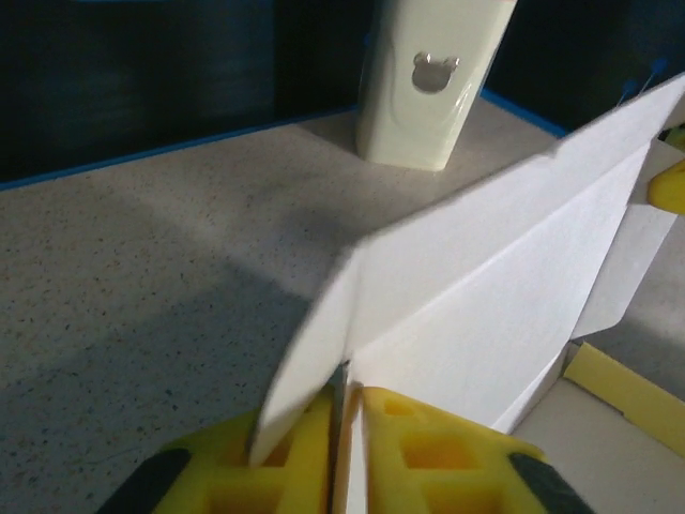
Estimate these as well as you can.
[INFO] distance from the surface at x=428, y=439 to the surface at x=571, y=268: 16 centimetres.
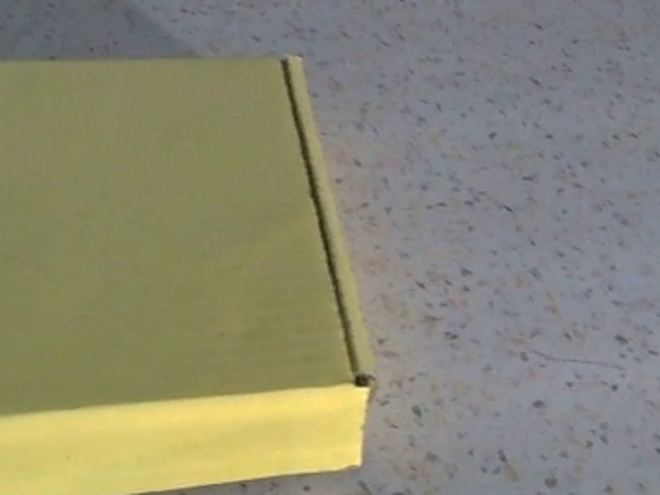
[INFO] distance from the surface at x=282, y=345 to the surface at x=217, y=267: 3 centimetres.
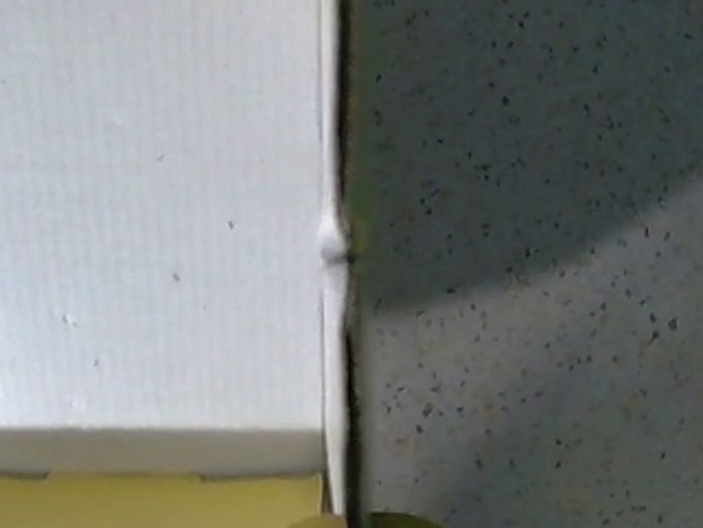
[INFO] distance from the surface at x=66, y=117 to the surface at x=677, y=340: 24 centimetres.
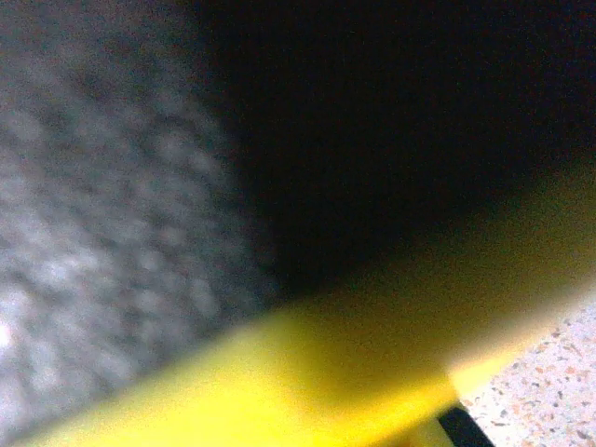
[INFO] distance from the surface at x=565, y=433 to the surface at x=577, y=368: 3 centimetres.
